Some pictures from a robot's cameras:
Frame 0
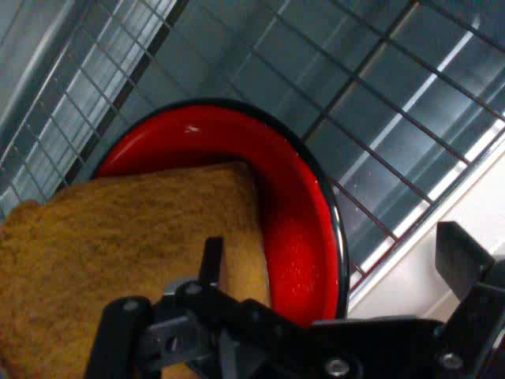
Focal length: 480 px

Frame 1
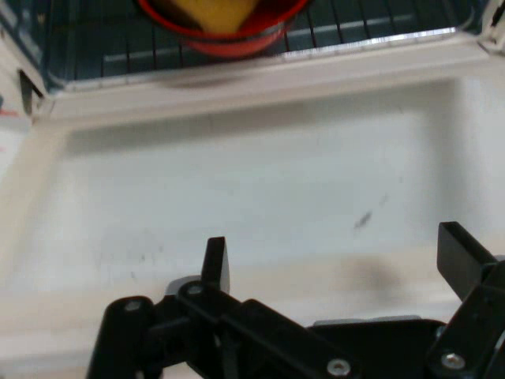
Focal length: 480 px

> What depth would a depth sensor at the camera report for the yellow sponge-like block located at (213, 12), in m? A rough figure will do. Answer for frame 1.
The camera sees the yellow sponge-like block located at (213, 12) at a depth of 0.37 m.
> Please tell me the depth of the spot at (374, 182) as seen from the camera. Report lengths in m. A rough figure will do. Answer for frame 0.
The spot at (374, 182) has a depth from the camera of 0.26 m.
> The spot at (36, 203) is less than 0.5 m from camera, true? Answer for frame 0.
yes
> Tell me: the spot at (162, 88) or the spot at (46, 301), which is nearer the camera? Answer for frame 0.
Weighing the spot at (162, 88) against the spot at (46, 301) for camera distance, the nearer is the spot at (46, 301).
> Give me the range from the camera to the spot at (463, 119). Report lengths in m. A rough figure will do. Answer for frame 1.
The camera depth at the spot at (463, 119) is 0.40 m.
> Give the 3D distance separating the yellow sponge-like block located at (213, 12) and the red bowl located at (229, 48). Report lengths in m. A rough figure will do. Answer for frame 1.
The direct distance between the yellow sponge-like block located at (213, 12) and the red bowl located at (229, 48) works out to 0.04 m.
